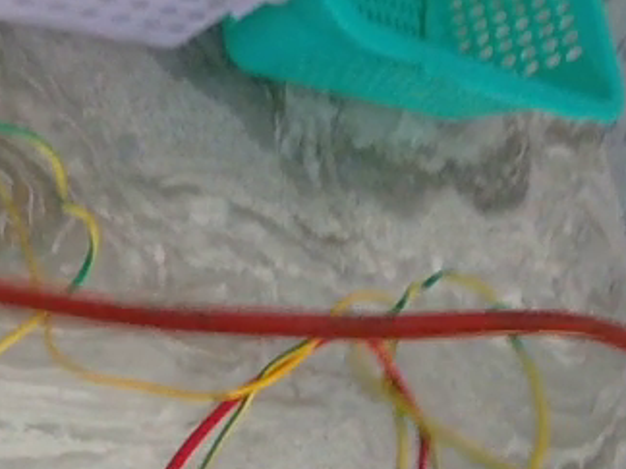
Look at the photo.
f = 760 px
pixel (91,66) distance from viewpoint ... 332 mm
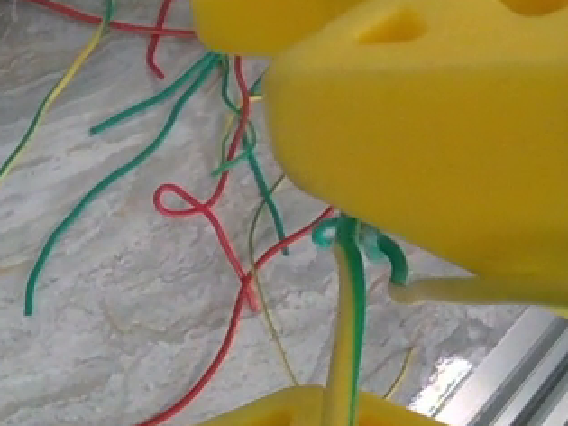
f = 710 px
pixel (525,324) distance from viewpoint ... 368 mm
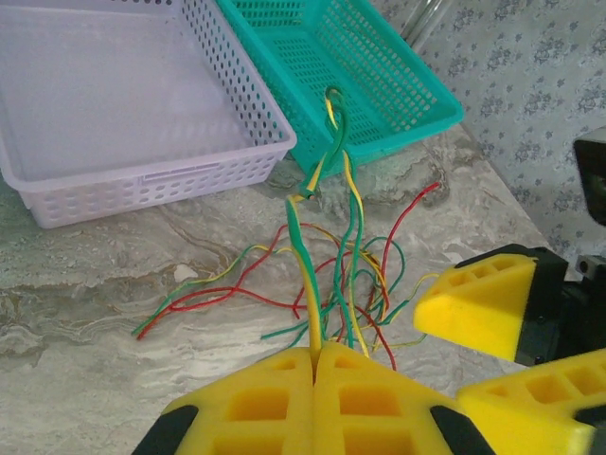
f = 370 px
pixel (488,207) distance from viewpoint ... 610 mm
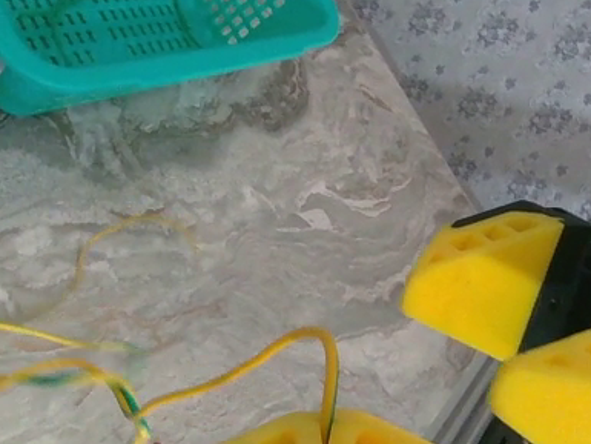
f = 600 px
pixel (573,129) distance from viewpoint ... 653 mm
